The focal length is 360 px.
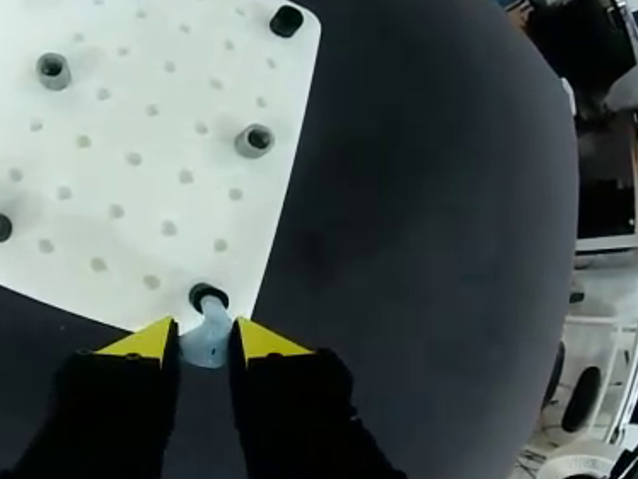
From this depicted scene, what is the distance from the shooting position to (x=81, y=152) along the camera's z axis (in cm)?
10.4

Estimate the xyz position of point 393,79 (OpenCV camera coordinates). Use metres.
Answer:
(0.045, -0.085, 0.184)

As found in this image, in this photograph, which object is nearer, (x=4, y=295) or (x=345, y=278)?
(x=4, y=295)

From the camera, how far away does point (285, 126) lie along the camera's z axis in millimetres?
146

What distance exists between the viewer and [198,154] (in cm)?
12.6

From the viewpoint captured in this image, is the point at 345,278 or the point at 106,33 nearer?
the point at 106,33

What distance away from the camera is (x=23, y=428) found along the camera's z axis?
9.3cm

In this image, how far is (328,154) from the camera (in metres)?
0.160

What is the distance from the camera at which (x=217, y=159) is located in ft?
0.427

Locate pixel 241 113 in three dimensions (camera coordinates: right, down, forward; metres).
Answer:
(-0.030, -0.050, 0.135)

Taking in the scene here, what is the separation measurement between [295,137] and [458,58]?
0.509 ft

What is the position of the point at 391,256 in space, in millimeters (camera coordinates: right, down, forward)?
(36, 9, 177)

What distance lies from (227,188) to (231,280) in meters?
0.035

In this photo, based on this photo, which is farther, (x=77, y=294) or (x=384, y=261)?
(x=384, y=261)

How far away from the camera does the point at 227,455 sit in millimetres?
136

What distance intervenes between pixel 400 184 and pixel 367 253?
0.040 m

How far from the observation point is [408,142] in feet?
0.610

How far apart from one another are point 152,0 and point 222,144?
0.234ft

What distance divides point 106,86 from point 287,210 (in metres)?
0.088

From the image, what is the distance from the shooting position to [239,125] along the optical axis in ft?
0.442

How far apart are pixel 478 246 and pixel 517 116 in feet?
0.422
